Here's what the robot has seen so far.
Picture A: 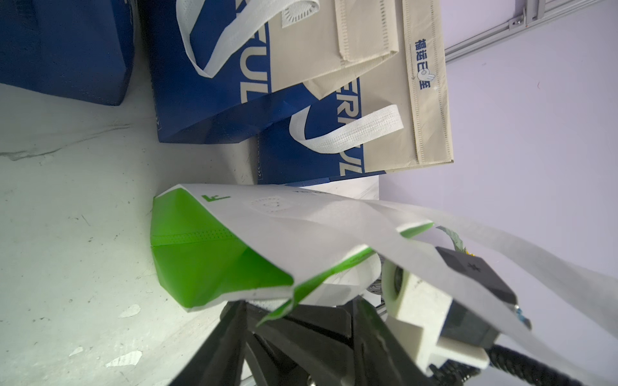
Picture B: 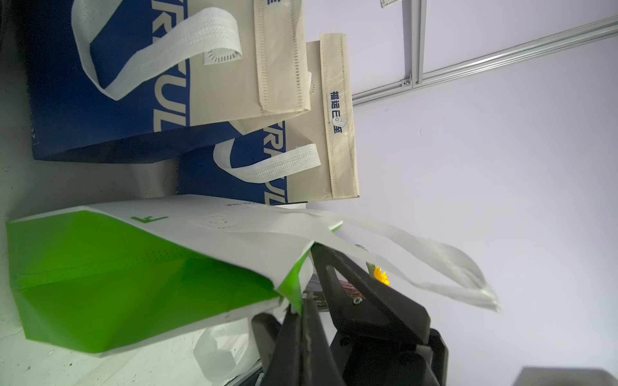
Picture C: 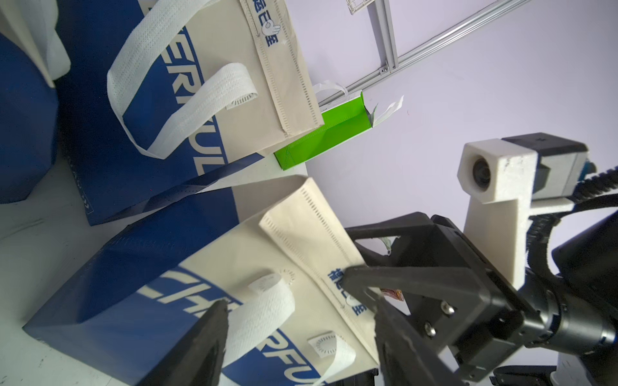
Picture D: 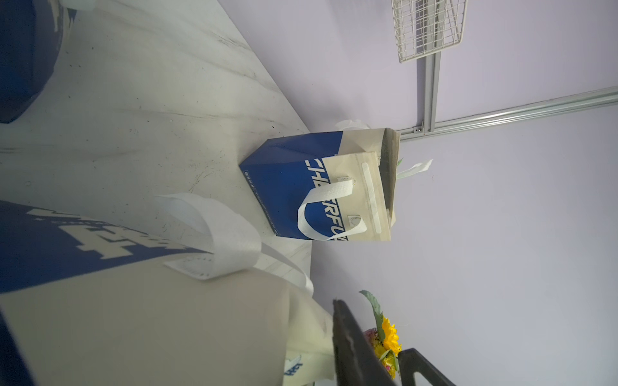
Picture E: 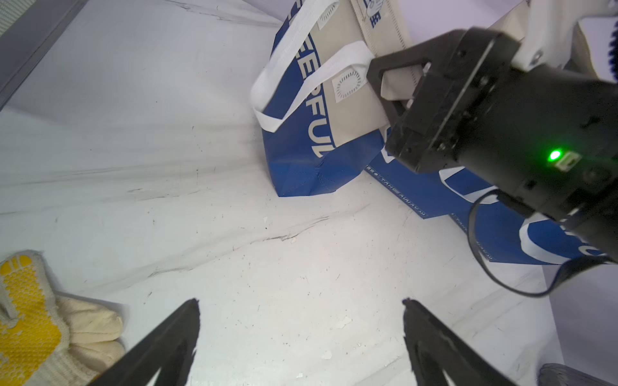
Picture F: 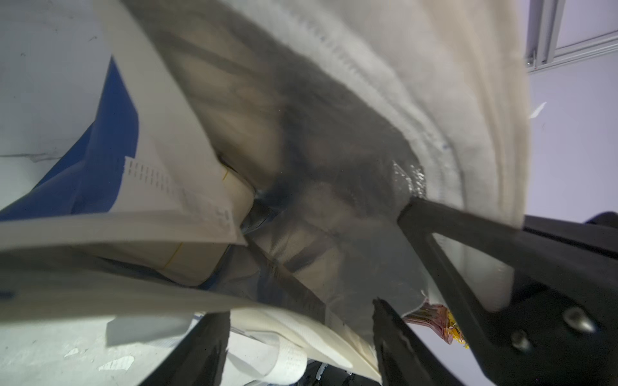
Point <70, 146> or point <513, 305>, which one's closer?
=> point <513, 305>
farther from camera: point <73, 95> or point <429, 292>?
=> point <73, 95>
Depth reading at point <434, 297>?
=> 0.126 m
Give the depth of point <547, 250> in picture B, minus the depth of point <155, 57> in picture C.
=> 0.357 m
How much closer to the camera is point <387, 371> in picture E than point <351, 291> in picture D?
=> 0.362 m
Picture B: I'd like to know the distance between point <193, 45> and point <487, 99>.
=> 0.811 m
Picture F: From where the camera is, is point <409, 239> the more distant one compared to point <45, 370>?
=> no
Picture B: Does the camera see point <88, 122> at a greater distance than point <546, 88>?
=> no
